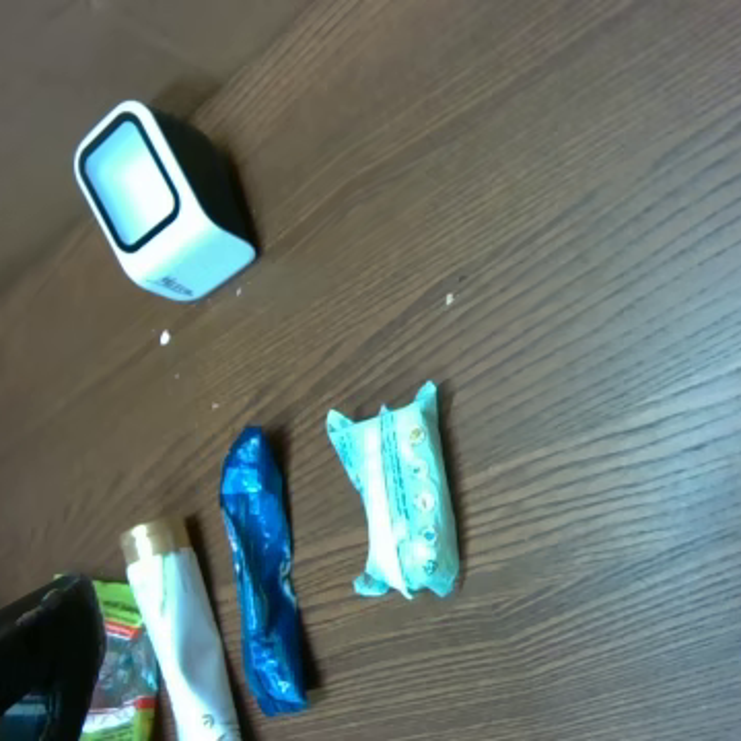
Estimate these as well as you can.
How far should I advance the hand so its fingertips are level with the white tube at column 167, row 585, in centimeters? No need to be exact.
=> ~29 cm
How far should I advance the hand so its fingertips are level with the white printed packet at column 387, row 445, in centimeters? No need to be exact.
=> ~26 cm
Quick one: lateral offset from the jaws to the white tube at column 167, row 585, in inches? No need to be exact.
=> Left 7 in
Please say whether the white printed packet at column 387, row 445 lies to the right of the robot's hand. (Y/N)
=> N
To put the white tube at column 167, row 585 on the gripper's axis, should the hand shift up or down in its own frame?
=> Down
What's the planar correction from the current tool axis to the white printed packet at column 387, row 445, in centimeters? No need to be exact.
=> Left 2 cm and down 13 cm
